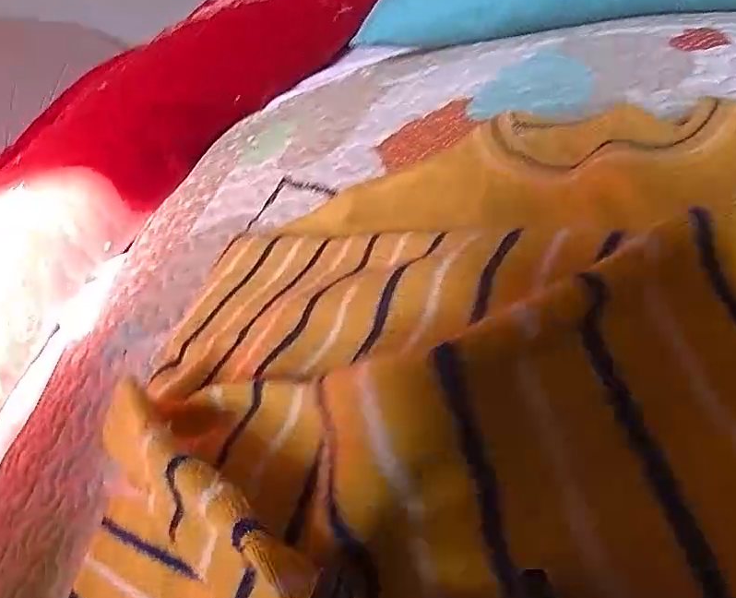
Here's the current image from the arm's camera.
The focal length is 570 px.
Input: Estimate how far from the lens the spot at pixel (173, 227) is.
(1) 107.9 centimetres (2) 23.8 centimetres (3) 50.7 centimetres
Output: 3
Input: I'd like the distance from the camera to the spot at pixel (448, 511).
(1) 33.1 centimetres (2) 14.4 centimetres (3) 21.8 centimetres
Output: 2
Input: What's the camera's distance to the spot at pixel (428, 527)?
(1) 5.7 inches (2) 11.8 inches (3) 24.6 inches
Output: 1
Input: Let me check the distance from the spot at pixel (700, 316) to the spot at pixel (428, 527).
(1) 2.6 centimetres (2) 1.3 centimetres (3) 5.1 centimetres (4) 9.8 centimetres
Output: 4
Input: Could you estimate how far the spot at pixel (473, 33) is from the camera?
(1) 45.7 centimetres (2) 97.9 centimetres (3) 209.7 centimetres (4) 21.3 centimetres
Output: 1
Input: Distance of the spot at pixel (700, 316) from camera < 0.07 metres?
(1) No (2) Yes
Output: 1
